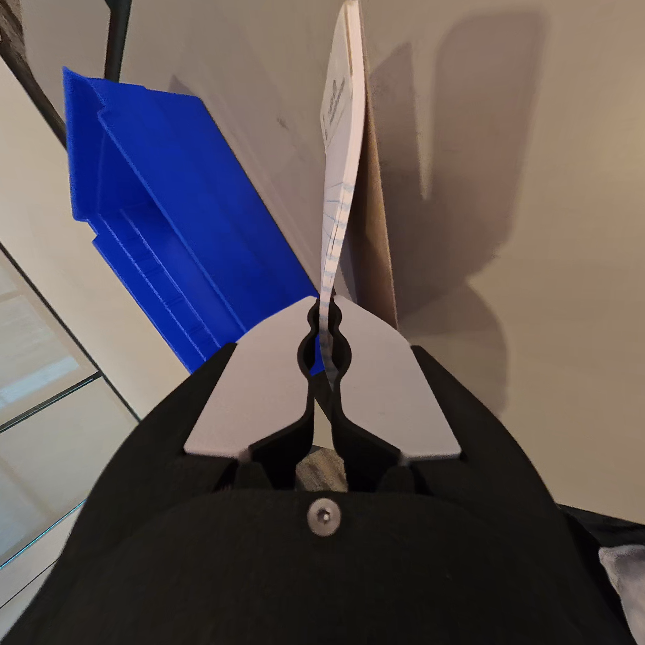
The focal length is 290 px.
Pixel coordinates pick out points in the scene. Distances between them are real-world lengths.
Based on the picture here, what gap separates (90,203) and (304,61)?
0.297 m

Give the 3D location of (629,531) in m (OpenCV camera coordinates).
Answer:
(0.366, 0.247, 0.340)

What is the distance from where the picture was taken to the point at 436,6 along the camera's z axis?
14.2 cm

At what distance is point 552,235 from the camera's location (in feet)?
0.530

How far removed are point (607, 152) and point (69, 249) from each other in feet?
9.712

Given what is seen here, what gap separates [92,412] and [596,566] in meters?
2.762

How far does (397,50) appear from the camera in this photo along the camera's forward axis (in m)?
0.161

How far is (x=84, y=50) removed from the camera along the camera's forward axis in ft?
1.107

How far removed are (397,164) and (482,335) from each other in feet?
0.465

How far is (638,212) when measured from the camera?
13.6 cm

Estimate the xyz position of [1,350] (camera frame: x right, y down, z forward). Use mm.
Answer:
(-2140, 176, 1946)

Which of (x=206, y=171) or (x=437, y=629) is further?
(x=206, y=171)

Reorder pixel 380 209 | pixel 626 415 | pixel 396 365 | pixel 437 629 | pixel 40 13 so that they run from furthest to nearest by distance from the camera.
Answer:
pixel 40 13
pixel 626 415
pixel 380 209
pixel 396 365
pixel 437 629

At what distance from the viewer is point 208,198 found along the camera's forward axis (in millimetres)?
242

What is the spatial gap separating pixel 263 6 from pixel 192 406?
267 millimetres

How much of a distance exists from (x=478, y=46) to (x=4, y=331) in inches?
113.78

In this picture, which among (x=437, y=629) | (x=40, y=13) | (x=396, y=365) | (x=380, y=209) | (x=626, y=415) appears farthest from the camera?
(x=40, y=13)

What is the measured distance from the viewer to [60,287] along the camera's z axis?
213.5 centimetres

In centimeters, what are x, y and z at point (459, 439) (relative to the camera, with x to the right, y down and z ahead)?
(3.2, 2.7, 6.7)

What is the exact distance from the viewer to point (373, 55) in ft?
0.555

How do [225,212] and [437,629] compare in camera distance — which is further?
[225,212]

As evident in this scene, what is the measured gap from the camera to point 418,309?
0.796ft

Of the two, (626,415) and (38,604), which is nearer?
(38,604)
